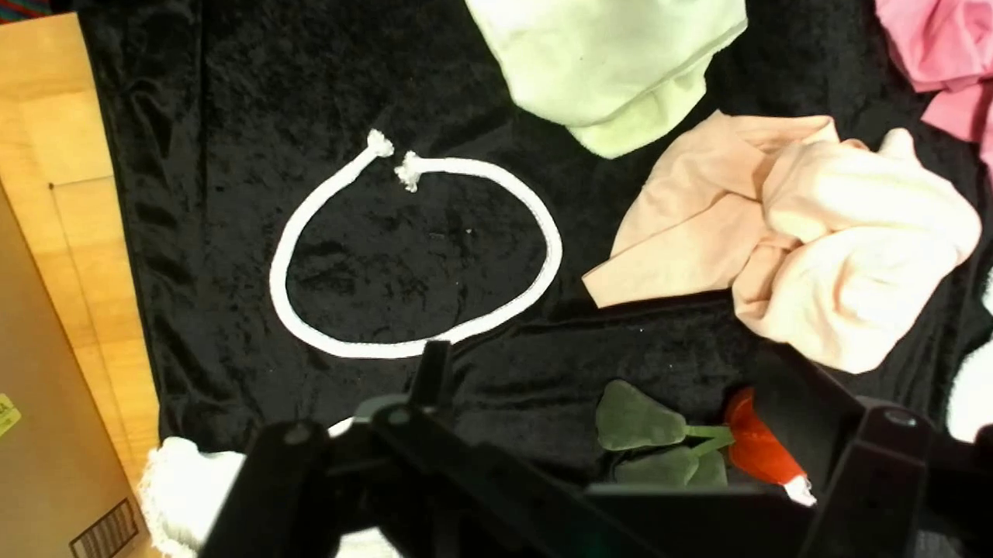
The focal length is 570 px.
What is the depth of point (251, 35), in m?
0.50
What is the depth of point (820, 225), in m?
0.46
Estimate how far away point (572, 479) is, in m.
0.55
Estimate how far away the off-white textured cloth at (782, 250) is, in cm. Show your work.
Actual size: about 19.4 cm
Edges: (760, 334), (818, 116)
Apparent size = sqrt((818 - 760)^2 + (334 - 116)^2) = 226 px
Distance from the camera = focal length * actual size / apparent size = 570 * 19.4 / 226 = 48.9 cm
